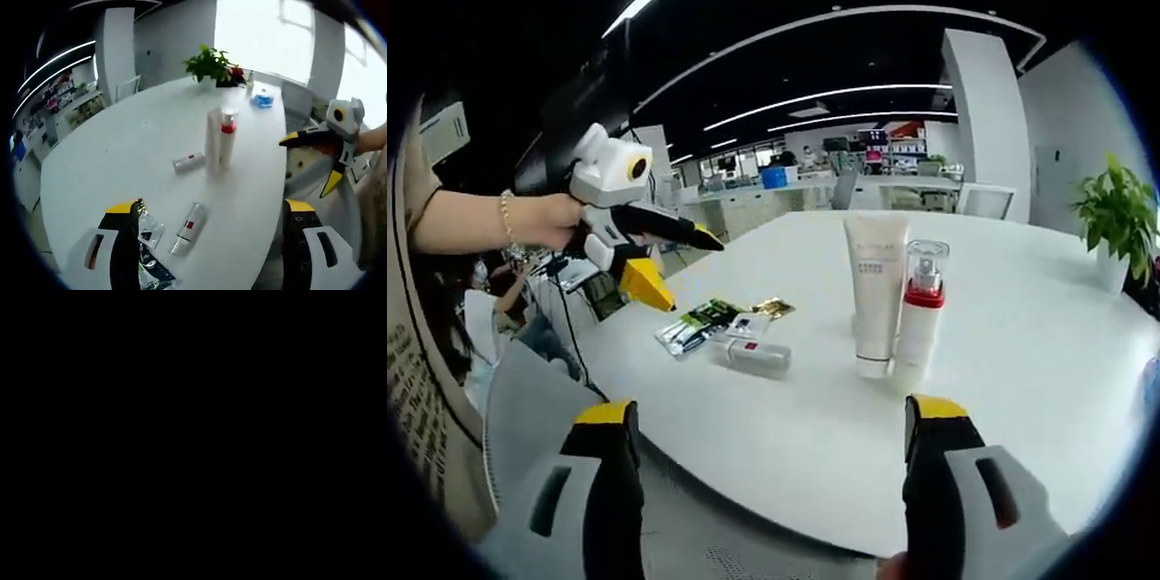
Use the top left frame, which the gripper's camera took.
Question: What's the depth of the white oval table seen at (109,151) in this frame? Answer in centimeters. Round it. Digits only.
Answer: 39

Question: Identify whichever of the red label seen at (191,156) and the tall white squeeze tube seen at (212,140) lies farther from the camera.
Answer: red label

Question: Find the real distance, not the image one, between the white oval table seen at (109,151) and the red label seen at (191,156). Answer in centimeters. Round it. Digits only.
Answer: 33

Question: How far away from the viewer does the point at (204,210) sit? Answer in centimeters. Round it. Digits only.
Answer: 26

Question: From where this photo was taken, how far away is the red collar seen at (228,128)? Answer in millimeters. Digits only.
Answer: 274

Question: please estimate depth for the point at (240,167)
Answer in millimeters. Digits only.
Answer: 355

